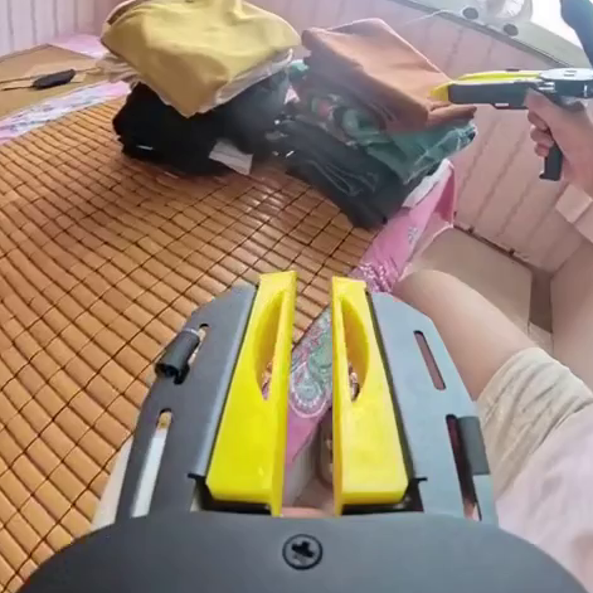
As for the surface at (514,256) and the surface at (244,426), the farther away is the surface at (514,256).
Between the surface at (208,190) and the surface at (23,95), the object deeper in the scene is the surface at (23,95).
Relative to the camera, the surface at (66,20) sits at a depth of 53.5 in.
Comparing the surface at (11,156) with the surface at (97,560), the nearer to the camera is the surface at (97,560).
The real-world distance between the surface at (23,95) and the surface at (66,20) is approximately 41.1 in.
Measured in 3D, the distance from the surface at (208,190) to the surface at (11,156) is 20.6 in.
